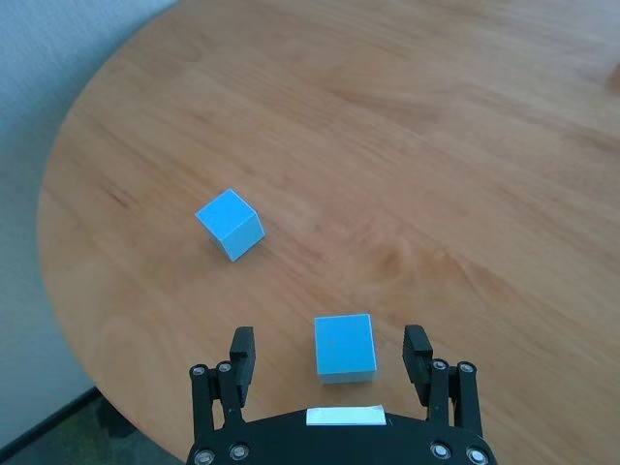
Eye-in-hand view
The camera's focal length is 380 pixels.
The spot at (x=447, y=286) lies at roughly 23.9cm from the camera.
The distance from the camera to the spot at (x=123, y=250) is 28.1cm.
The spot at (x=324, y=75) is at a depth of 35.5cm.
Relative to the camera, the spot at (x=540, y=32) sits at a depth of 34.8cm.
